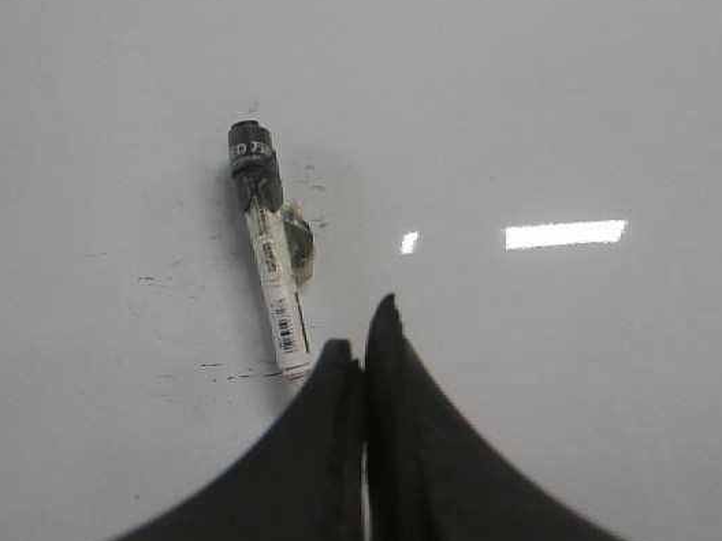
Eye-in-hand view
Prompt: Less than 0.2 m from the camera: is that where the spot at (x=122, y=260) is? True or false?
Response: False.

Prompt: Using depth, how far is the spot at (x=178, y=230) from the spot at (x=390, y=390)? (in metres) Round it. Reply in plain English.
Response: The spot at (x=390, y=390) lies at a distance from the spot at (x=178, y=230) of about 0.24 m.

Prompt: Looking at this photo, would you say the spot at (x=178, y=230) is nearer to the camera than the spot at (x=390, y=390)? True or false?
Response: False.

